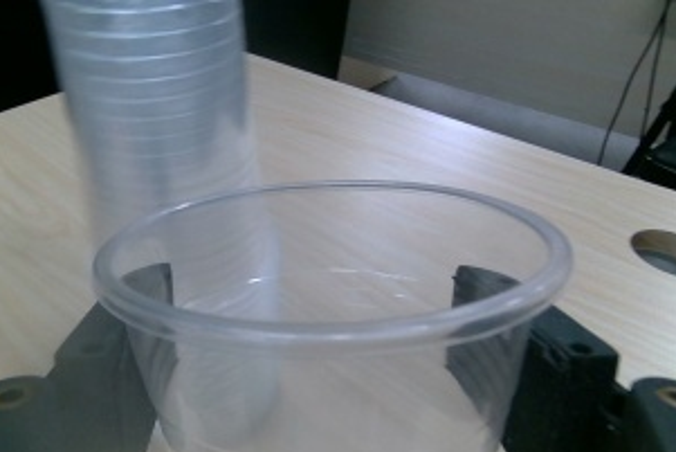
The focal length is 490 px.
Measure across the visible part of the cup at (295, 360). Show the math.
Real size ≈ 5.7 cm
Edge pixels: (138, 360), (519, 360)
Size in the image = 519 − 138 = 381 px
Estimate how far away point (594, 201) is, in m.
0.363
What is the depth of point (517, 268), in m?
0.091
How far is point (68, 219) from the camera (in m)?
0.355
